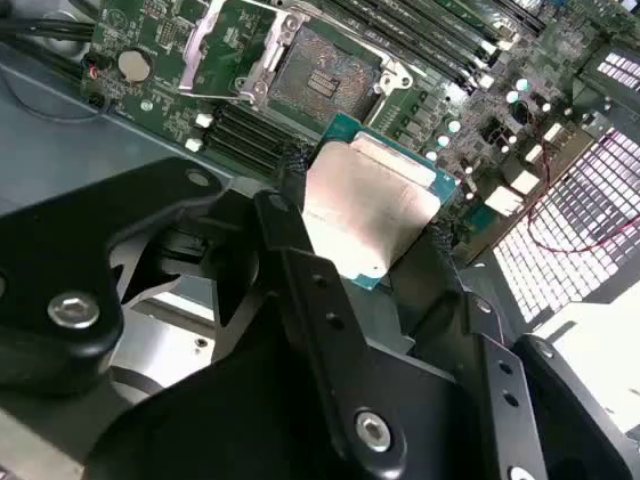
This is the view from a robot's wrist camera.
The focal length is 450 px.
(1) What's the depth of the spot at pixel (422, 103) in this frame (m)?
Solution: 0.301m.
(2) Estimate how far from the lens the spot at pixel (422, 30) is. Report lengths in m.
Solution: 0.279m.
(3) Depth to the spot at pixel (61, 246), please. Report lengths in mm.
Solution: 73mm.
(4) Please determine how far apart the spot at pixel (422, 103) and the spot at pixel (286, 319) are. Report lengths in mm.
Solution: 256mm.
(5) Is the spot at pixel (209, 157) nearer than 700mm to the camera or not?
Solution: Yep.
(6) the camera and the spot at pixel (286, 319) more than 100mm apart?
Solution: Nope.
